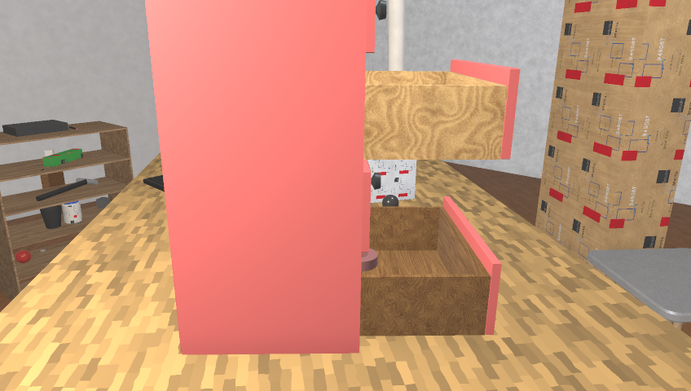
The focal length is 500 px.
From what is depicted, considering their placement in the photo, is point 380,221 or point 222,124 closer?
point 222,124

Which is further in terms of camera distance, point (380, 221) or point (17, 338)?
point (380, 221)

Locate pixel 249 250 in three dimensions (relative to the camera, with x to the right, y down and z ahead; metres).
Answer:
(-0.122, 0.070, 0.633)

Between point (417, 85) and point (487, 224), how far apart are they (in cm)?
65.6

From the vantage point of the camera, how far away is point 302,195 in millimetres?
614

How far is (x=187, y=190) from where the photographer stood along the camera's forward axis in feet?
1.993

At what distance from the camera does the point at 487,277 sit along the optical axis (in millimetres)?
679

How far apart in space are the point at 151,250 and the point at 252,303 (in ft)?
1.460

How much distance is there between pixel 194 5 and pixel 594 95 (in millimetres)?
1680

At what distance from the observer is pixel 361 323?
2.279 ft

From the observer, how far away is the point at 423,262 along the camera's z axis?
928 mm

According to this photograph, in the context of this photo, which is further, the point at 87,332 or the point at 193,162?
the point at 87,332

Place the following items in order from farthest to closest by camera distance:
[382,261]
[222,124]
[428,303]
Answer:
[382,261] → [428,303] → [222,124]

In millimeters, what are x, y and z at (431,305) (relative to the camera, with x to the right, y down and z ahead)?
(119, 152, 689)

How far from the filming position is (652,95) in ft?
5.373

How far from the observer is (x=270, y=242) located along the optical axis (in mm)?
631

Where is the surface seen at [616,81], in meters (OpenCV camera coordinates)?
(0.928, -0.392, 1.703)

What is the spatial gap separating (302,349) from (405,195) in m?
0.731

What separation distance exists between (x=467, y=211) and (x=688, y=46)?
3.318ft

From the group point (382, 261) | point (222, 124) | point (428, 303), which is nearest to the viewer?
point (222, 124)

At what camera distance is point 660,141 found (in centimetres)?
169.2

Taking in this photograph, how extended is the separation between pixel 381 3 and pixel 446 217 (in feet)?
1.295

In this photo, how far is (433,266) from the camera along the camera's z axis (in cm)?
91.2
